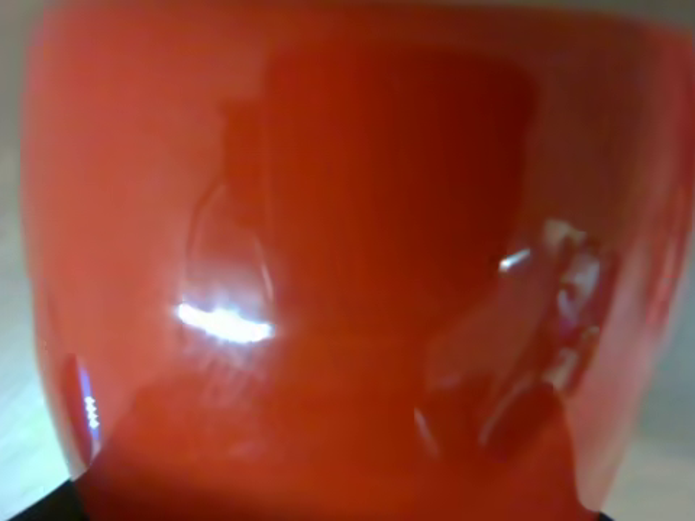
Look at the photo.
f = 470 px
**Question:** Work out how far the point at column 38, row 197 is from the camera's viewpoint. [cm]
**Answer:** roughly 12.4 centimetres

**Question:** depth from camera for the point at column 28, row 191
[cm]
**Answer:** roughly 12.3 centimetres

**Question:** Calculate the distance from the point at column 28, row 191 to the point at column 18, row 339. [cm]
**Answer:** roughly 4.2 centimetres

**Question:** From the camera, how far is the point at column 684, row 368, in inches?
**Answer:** roughly 4.3 inches

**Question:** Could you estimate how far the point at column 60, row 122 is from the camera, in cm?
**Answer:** roughly 12.4 centimetres

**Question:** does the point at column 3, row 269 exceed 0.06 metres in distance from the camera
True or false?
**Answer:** true

